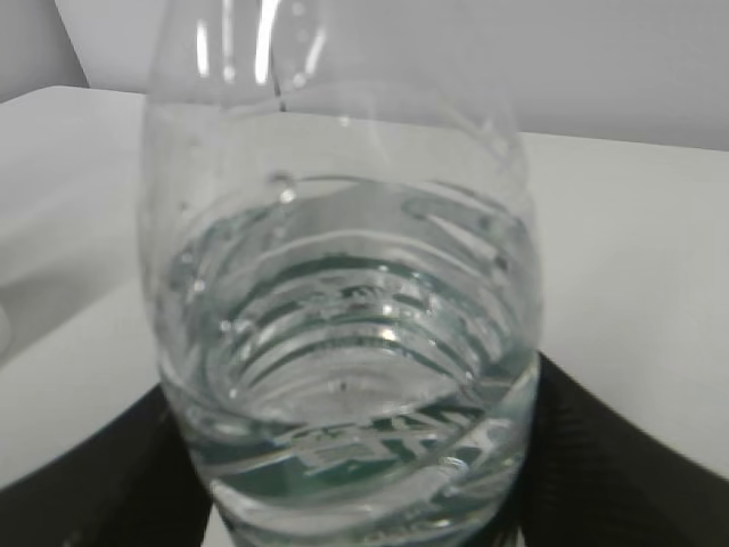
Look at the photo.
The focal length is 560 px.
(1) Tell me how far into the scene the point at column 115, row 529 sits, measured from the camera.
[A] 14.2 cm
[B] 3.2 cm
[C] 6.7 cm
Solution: C
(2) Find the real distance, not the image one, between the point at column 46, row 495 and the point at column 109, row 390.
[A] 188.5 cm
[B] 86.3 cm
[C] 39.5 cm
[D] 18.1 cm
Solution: D
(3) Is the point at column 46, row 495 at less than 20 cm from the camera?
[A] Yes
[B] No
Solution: A
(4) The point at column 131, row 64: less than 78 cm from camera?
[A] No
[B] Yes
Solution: B
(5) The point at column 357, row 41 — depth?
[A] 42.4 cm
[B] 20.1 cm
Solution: A
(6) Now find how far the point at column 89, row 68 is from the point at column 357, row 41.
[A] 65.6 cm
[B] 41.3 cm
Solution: B
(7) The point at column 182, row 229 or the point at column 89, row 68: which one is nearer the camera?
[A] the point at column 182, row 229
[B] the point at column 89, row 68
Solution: A
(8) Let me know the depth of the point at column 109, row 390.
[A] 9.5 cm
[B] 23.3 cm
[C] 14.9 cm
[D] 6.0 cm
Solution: B
